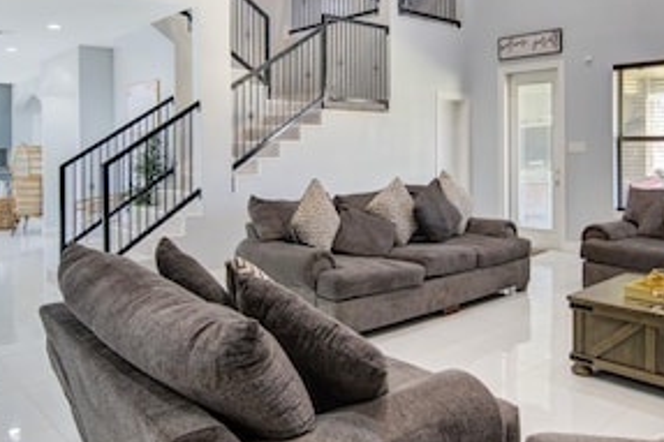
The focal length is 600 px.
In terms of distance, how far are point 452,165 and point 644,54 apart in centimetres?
273

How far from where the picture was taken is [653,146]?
6.43 meters

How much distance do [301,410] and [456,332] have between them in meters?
2.91

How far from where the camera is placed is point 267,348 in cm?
151

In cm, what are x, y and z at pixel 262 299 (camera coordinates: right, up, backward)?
(-21, -22, -185)

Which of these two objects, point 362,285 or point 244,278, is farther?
point 362,285

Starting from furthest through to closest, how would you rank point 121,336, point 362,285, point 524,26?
point 524,26 > point 362,285 > point 121,336

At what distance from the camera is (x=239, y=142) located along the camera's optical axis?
646 centimetres

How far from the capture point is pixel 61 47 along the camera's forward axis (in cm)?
794

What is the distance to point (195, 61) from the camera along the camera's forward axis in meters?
5.47

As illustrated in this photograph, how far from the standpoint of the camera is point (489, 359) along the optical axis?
378 cm

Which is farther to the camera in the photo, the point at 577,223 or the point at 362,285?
the point at 577,223

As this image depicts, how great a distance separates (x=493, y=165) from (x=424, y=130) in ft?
3.64

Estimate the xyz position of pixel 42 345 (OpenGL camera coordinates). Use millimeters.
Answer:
(-1939, -806, -4173)

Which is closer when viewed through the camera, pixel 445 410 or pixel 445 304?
pixel 445 410

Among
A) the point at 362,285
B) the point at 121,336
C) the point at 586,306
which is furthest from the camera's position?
the point at 362,285

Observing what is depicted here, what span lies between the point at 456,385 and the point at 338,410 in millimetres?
381

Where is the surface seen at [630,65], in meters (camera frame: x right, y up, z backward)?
(3.30, 1.74, -6.42)

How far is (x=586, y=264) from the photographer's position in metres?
5.31

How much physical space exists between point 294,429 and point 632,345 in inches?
96.9

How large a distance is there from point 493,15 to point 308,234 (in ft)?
15.7

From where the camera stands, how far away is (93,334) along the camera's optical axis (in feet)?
6.76

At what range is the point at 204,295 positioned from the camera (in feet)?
6.70
